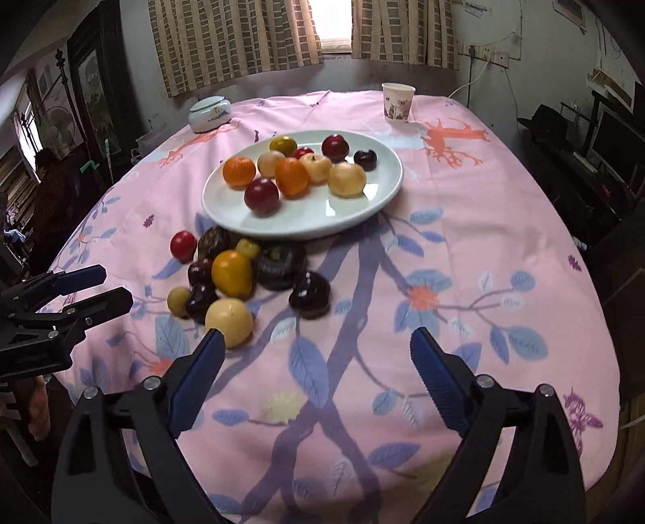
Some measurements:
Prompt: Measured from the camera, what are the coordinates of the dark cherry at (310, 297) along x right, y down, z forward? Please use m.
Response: (-0.007, 0.026, 0.186)

